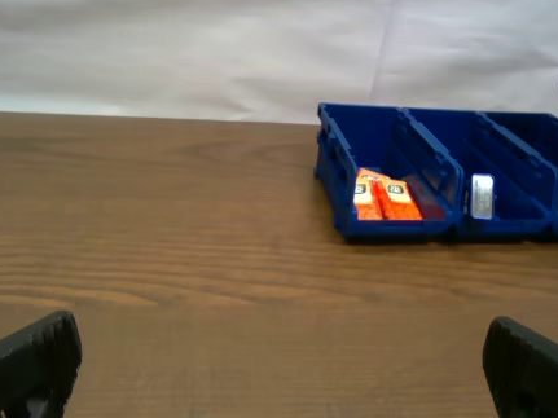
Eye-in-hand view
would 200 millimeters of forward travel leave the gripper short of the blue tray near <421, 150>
yes
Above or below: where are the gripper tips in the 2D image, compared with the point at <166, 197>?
below
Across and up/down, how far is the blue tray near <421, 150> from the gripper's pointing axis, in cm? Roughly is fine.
13 centimeters right and 8 centimeters down
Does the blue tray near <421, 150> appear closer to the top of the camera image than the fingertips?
yes
